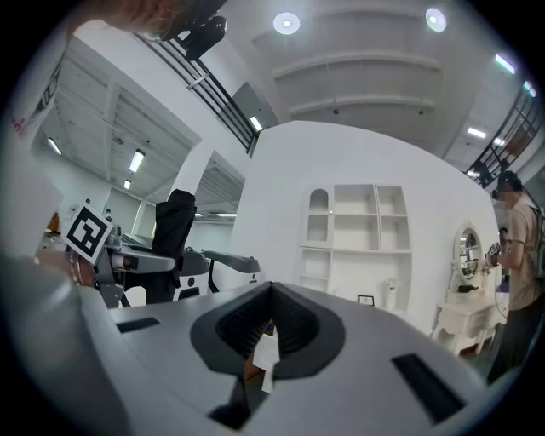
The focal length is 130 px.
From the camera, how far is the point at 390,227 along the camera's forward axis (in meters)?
1.039

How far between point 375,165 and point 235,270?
6.417ft

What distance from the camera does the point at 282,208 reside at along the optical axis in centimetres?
165.3

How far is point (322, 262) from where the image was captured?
1243 mm

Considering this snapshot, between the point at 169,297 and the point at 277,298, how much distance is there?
210mm

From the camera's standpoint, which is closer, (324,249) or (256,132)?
(324,249)

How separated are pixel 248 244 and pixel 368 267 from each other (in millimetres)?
1439

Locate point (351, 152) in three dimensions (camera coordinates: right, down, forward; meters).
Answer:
(1.053, -0.905, 1.491)

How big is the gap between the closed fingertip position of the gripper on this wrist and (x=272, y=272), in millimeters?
1443

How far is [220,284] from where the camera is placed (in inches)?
36.93

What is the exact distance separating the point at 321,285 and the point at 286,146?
6.975 feet

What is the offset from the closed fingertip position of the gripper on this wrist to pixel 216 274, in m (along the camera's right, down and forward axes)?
(-0.474, 0.413, 0.861)

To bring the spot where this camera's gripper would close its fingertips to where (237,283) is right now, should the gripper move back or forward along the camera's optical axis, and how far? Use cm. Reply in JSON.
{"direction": "forward", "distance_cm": 87.0}

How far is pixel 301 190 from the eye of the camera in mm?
1614

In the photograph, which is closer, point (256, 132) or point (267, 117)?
point (256, 132)

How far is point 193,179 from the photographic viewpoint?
1.335m

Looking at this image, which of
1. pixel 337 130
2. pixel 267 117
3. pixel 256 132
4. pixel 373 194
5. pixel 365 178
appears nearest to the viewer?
pixel 373 194

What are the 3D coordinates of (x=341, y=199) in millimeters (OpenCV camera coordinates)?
(761, -219, 1360)

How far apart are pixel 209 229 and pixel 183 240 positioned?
6.204m

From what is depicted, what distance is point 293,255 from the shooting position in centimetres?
138.9

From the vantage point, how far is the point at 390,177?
3.841ft

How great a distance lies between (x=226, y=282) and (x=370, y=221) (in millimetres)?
1440

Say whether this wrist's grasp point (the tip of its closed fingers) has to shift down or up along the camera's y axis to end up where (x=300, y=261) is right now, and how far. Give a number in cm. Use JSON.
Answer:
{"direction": "down", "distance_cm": 33.3}

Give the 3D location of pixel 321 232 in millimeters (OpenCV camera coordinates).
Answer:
(420, 126, 1101)

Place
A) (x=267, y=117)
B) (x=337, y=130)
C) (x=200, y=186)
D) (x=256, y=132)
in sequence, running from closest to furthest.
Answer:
1. (x=337, y=130)
2. (x=256, y=132)
3. (x=200, y=186)
4. (x=267, y=117)

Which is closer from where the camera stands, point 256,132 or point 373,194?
point 373,194

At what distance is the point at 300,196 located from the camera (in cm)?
159.6
